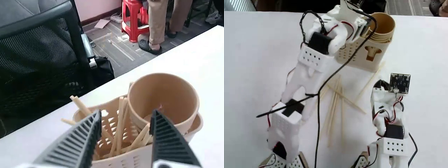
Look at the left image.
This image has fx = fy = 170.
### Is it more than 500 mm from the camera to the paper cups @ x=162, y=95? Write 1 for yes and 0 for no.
0

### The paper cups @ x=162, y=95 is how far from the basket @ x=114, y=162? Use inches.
about 4.2 in

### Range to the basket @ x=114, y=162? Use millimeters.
about 191 mm

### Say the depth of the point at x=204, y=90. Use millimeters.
about 408 mm

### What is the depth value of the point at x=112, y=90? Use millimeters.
about 445 mm

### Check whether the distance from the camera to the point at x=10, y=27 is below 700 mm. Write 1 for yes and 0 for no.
1

